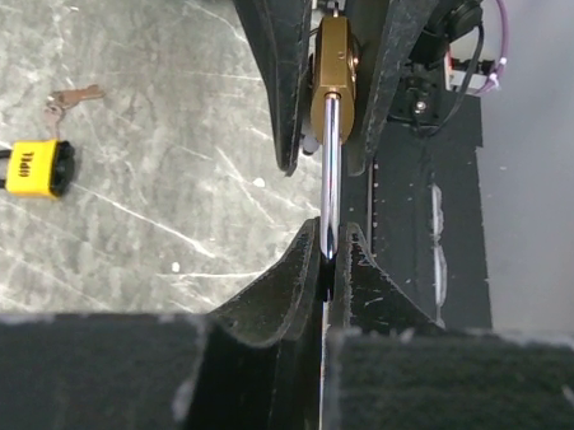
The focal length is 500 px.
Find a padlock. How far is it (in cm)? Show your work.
Pixel: (40, 164)
Endpoints: (27, 141), (27, 195)
Size in pixels = 195 - 141 = 54 px
True size ≈ 4.5 cm
Distance from the camera = focal length × true size / size in pixels = 500 × 4.5 / 54 = 41.7 cm
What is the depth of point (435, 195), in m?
0.51
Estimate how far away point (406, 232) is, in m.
0.49
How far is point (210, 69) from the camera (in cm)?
51.0
